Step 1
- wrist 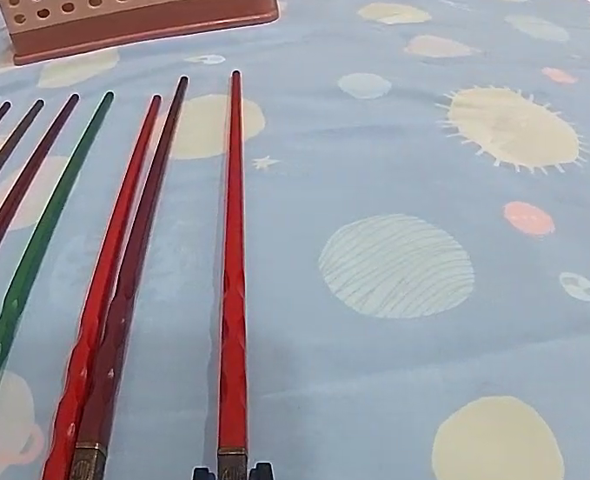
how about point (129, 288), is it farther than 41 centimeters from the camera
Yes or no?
no

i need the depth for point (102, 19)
approximately 32.1 centimeters

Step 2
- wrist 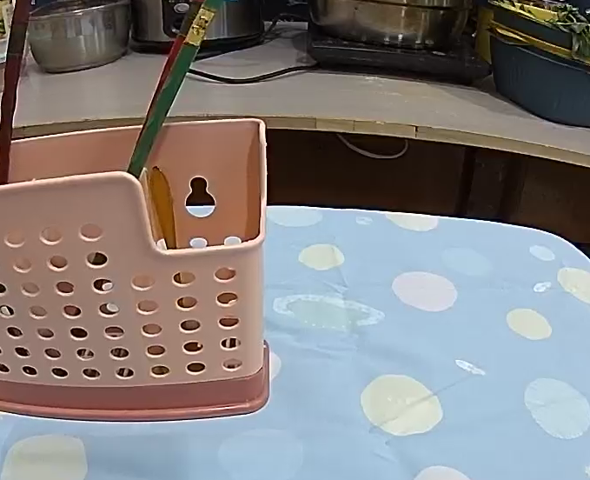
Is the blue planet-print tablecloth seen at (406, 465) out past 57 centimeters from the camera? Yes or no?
no

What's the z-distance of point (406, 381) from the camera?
approximately 31.2 centimeters

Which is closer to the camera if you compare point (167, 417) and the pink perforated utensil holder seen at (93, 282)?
the pink perforated utensil holder seen at (93, 282)

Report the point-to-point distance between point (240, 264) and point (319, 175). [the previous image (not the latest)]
approximately 5.5 centimeters

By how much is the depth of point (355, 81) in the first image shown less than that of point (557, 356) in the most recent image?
7.5 centimeters

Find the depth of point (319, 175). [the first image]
approximately 20.7 centimeters

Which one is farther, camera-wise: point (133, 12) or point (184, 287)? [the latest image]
point (133, 12)

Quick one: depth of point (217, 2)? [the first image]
approximately 32.5 centimeters

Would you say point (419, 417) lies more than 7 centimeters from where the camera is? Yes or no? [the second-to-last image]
yes

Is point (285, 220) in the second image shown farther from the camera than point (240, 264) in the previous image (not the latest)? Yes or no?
yes

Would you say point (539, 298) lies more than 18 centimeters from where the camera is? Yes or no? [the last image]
yes

